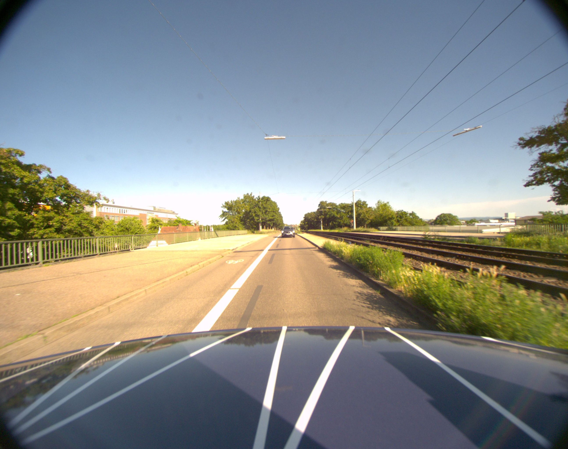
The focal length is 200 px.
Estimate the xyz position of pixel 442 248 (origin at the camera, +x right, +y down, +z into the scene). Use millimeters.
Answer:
(7512, 1053, 9519)

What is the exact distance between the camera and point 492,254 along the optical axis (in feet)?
28.0

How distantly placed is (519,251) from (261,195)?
4875 cm

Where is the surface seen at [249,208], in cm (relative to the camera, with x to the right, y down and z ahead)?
(-1010, -516, 5631)

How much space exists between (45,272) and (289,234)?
22.5m

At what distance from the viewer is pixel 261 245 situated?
688 inches

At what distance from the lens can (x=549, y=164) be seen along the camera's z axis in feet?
47.7

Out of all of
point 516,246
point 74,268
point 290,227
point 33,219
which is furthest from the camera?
point 290,227

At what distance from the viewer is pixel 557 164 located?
1419 cm

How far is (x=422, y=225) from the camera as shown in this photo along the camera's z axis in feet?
132

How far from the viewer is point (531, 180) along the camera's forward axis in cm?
1497

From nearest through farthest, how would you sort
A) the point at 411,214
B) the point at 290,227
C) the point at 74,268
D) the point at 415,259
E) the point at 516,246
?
the point at 415,259
the point at 74,268
the point at 516,246
the point at 290,227
the point at 411,214

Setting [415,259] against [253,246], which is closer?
[415,259]

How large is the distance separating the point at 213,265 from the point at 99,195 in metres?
10.1

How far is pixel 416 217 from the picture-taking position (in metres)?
49.1

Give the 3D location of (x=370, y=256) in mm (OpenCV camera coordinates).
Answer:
(2663, 920, 6250)

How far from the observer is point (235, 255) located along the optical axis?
39.4 ft

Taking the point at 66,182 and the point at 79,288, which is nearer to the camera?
the point at 79,288

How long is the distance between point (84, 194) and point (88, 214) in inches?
49.2

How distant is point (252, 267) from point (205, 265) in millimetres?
2094

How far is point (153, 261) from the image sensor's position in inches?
364

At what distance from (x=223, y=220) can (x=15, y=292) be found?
5245 cm

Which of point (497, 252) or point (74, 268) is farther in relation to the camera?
point (497, 252)
